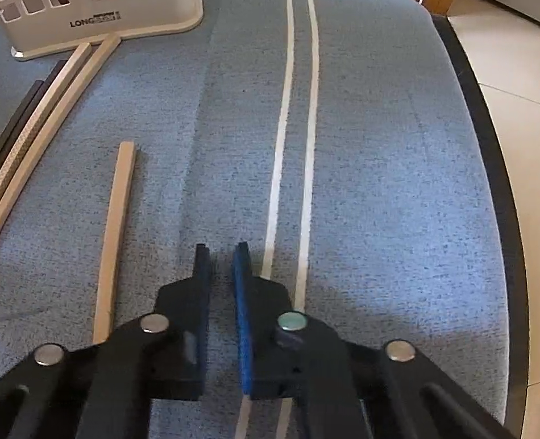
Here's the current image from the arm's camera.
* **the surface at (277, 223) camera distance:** 5.4 inches
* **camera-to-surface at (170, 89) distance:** 6.3 inches
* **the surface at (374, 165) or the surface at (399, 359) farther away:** the surface at (374, 165)
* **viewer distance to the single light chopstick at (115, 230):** 5.1 inches
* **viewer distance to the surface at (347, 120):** 6.2 inches
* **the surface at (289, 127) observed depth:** 6.1 inches
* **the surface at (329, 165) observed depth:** 5.8 inches
